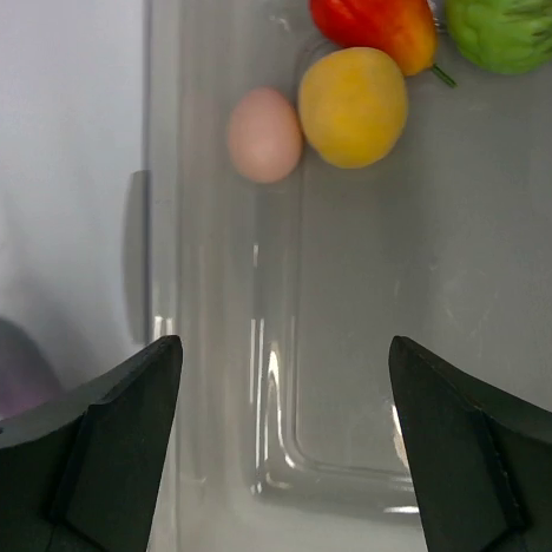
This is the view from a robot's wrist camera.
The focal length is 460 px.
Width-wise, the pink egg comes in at 4.4 centimetres.
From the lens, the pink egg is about 26.8 centimetres away.
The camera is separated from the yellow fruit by 24.0 centimetres.
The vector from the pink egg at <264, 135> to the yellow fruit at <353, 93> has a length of 5.7 centimetres.
